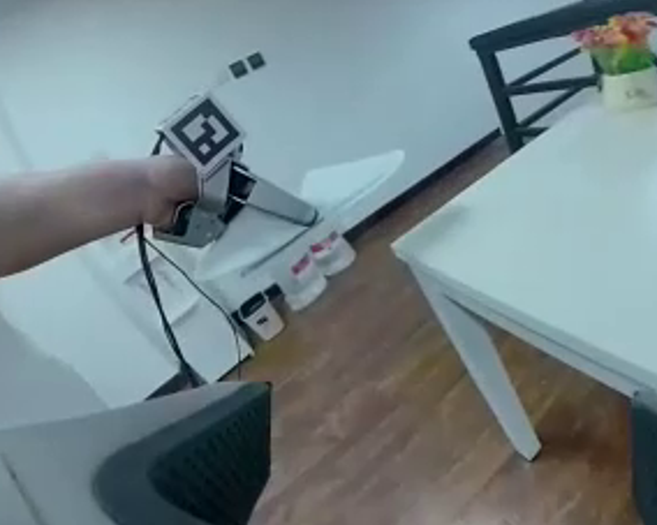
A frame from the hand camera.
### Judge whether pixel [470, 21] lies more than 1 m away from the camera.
Yes

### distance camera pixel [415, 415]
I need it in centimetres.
119.4 cm, roughly.

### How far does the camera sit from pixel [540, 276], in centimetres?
Around 31.5 cm.

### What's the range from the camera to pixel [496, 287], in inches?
13.4 in, roughly.

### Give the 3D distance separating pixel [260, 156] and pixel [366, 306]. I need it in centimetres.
~122.3 cm

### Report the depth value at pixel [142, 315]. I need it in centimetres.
196.1 cm or so.

